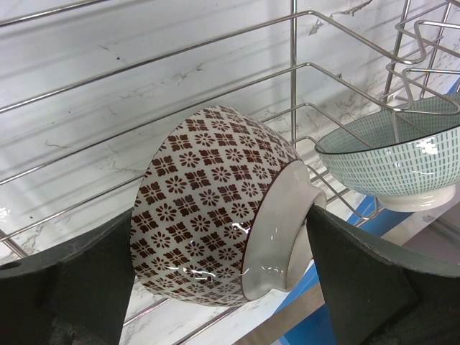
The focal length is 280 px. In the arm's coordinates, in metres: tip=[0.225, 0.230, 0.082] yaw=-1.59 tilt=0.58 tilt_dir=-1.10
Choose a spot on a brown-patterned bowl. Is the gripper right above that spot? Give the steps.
Brown-patterned bowl: pixel (209, 245)
Going straight down, the gripper lands at: (225, 212)
Error right in the picture ≈ -0.024 m
Error up in the picture ≈ 0.019 m, after correcting for the viewing angle (in raw pixels, the point is below the landing spot)
Picture right, in the arm's axes = (cos(yaw), sin(yaw)) = (cos(-1.59), sin(-1.59)) = (-0.019, -1.000)
Picture up, in the arm's axes = (-sin(yaw), cos(yaw)) = (1.000, -0.019)
Move = error right × picture right + error up × picture up = -0.024 × (-0.019, -1.000) + 0.019 × (1.000, -0.019) = (0.019, 0.024) m
New position = tip + move = (0.225, 0.230) + (0.019, 0.024) = (0.244, 0.254) m
Length of the move = √(0.019² + 0.024²) = 0.031 m
Lined up (within 0.02 m)? 0.031 ≥ 0.02, so no
